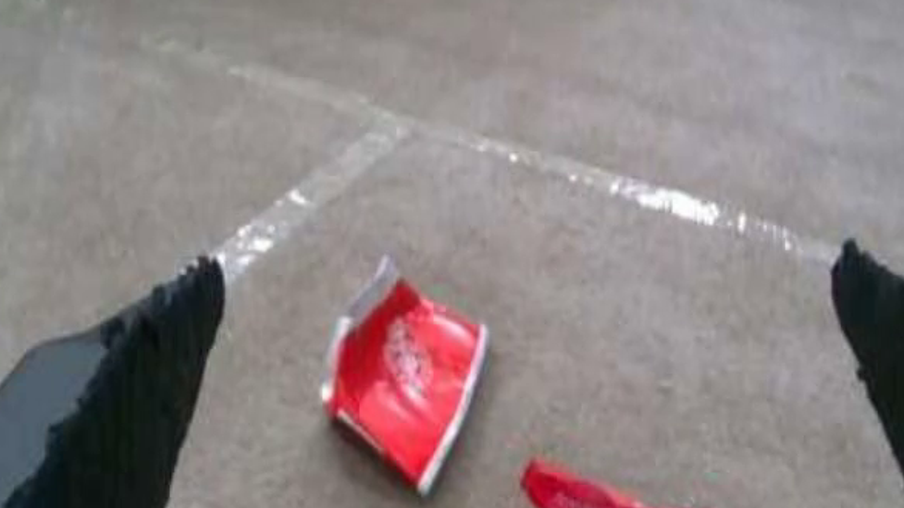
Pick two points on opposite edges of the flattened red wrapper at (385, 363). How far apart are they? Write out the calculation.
Real span ≈ 10.1 cm
Edge pixels: (337, 329), (465, 420)
Span in the image = √((465 − 337)² + (420 − 329)²) = 157 px
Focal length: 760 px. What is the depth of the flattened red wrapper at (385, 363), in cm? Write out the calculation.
Depth = focal length × real span ÷ span in the image = 760 × 10.1 ÷ 157 = 48.9 cm
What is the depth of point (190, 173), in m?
0.790
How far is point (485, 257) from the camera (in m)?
0.722
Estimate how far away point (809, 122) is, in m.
1.069
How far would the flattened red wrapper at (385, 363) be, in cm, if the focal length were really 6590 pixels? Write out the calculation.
Depth = focal length × real span ÷ span in the image = 6590 × 10.1 ÷ 157 = 423.9 cm
